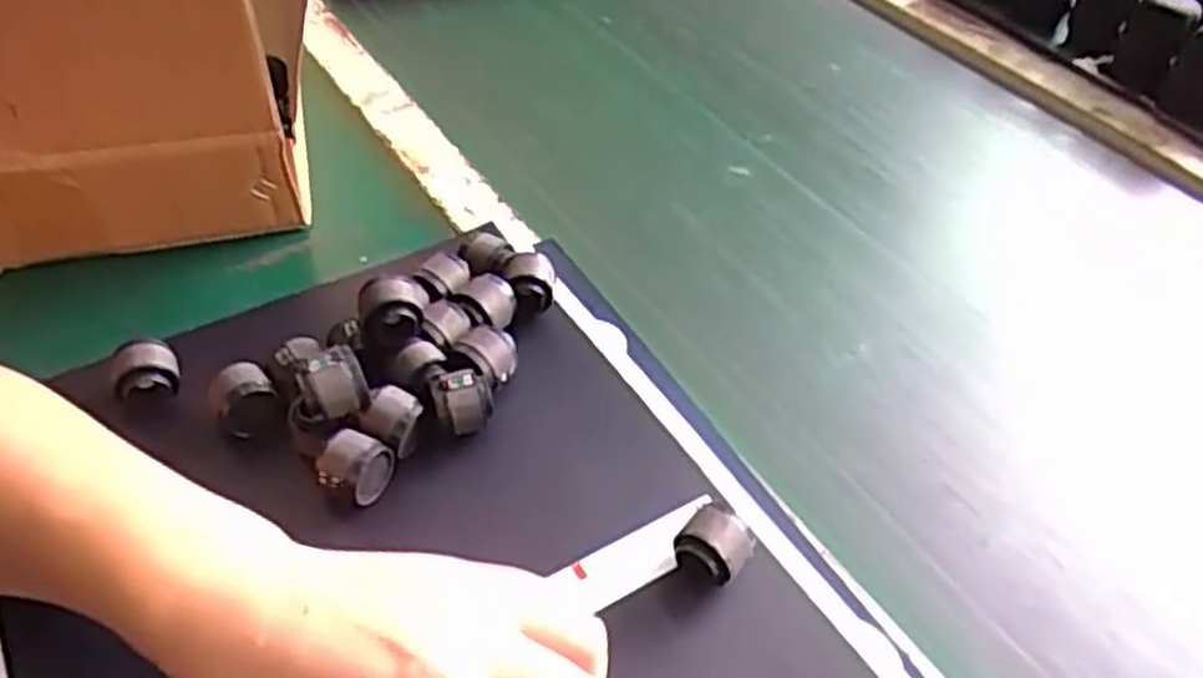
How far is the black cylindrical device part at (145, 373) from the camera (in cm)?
45.2
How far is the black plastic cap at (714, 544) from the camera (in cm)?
39.8
